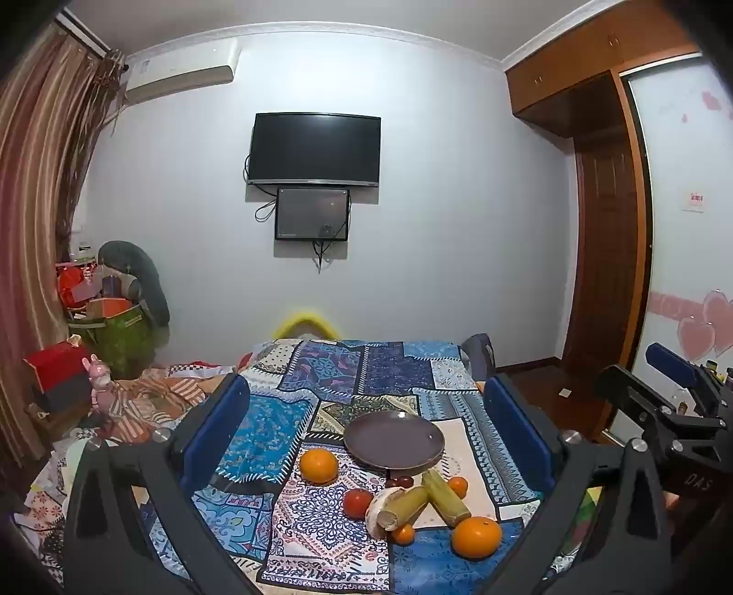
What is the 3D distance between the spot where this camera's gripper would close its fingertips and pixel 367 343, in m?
0.82

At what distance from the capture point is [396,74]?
1.42 metres

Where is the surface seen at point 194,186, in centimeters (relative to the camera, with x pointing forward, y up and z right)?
(133.1, 63.7, -100.5)

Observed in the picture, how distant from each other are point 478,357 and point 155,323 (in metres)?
1.96

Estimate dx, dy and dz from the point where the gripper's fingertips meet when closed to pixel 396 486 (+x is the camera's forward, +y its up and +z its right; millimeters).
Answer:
(238, -267, 47)

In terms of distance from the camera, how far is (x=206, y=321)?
1.48m

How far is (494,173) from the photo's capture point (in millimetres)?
1663

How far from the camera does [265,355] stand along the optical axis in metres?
0.76

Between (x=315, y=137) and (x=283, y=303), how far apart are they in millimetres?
955

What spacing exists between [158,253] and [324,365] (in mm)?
1345

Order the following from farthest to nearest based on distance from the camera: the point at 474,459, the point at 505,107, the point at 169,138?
the point at 505,107 > the point at 169,138 > the point at 474,459

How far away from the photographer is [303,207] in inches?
55.59

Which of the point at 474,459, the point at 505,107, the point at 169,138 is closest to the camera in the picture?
the point at 474,459

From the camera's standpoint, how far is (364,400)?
0.66 meters

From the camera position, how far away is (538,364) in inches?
80.40

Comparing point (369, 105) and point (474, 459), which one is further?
point (369, 105)

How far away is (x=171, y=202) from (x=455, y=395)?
173.5 centimetres

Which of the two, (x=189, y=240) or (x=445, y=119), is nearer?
(x=189, y=240)

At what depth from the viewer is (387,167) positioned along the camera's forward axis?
1533mm

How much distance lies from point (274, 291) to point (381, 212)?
0.76 meters

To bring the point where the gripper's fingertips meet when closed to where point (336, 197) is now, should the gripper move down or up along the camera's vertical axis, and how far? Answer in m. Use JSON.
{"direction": "up", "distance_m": 0.559}

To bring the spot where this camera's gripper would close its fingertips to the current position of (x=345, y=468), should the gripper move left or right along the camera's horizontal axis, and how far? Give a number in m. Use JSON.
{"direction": "left", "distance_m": 0.038}

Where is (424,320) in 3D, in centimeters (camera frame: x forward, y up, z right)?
(174.2, -15.7, 36.2)

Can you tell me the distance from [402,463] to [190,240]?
5.144 ft

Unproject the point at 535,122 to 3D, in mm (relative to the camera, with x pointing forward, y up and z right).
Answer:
(1632, 1372, 1338)

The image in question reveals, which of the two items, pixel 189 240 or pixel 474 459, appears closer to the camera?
pixel 474 459

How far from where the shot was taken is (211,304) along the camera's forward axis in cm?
146.7
